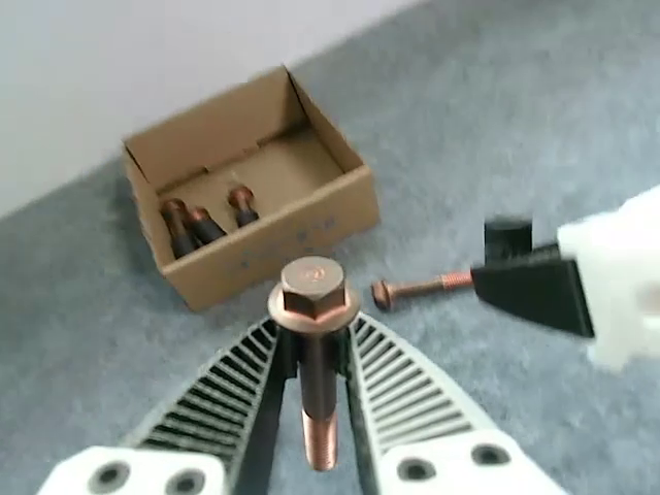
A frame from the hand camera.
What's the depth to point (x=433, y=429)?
Approximately 84 millimetres.
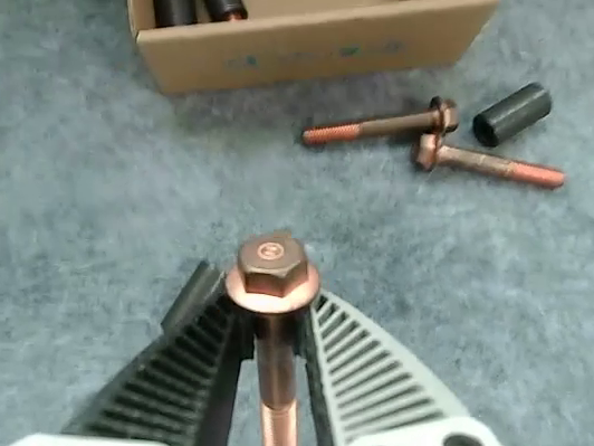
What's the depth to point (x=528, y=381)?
Approximately 233 millimetres.
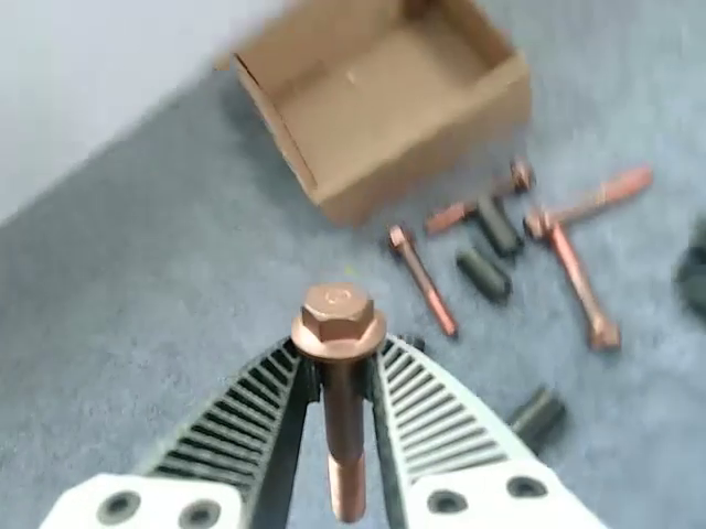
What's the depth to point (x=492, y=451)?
Approximately 85 millimetres.
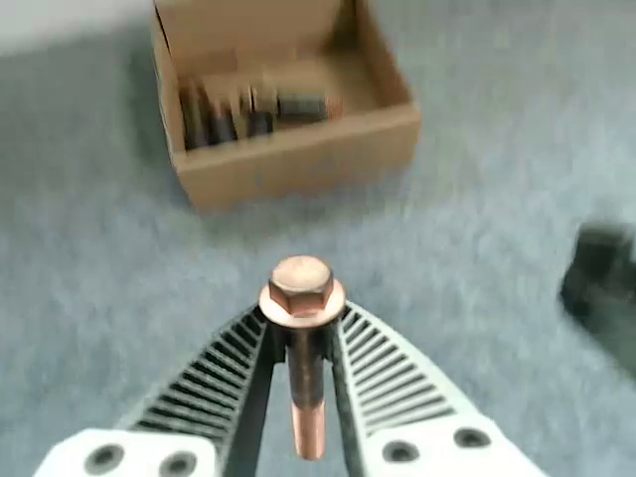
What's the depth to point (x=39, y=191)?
Approximately 313 millimetres.
